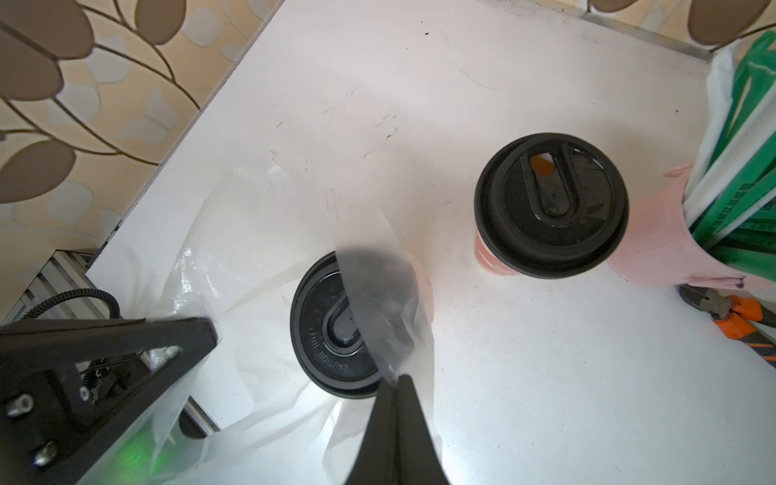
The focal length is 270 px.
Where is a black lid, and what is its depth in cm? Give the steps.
Location: (551, 196)
Edge pixels: (551, 133), (551, 277)
Size in pixels = 277 - 133 = 144 px
True size ≈ 8.1 cm
Distance from the camera = focal length × true size / size in pixels = 270 × 8.1 / 144 = 15.2 cm
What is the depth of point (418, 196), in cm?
36.6
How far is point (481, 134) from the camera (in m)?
0.371
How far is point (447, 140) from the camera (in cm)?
37.7
